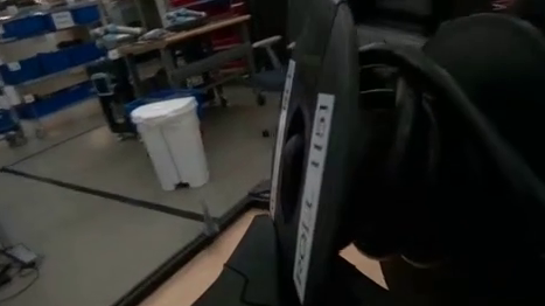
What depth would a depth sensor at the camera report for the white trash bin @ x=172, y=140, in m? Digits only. 2.57
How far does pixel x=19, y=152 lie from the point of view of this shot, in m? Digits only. 4.38
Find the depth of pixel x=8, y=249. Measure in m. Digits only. 2.25
